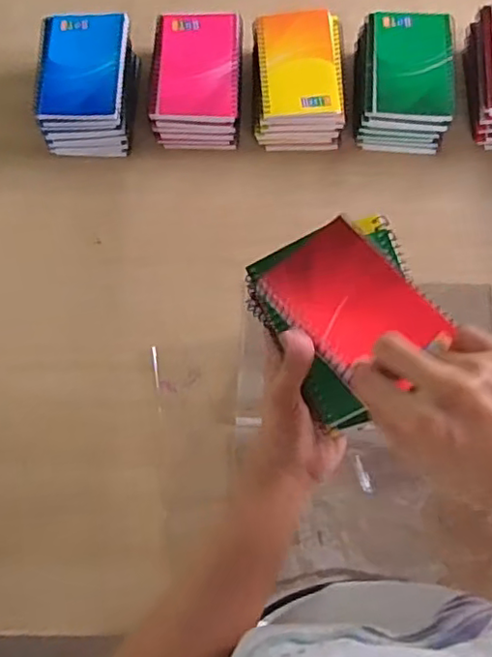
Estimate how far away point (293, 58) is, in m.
0.649
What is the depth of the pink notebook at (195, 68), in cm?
66.5
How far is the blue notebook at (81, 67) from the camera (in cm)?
65.6
